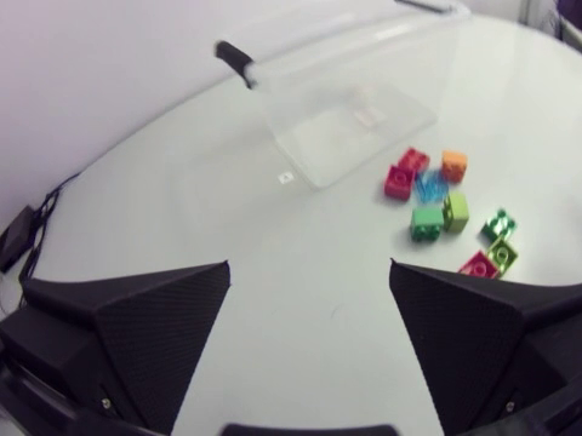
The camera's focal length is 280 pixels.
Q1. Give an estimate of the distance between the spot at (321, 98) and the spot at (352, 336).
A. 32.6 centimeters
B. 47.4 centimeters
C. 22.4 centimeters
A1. C

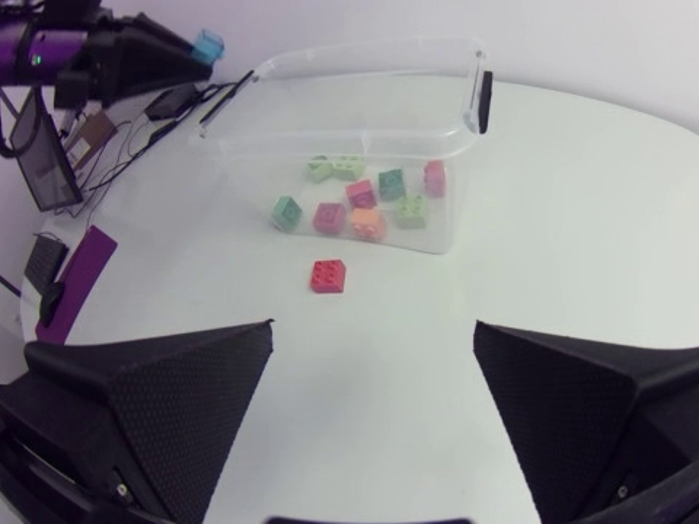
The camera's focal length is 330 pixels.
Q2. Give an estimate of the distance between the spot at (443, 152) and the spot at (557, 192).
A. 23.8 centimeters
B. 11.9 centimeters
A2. A

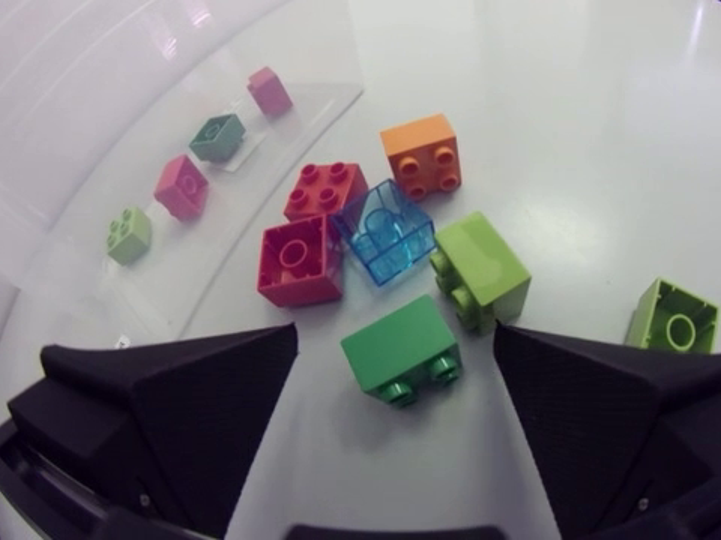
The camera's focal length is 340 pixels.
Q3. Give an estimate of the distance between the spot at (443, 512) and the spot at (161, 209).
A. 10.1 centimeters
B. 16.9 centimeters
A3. B

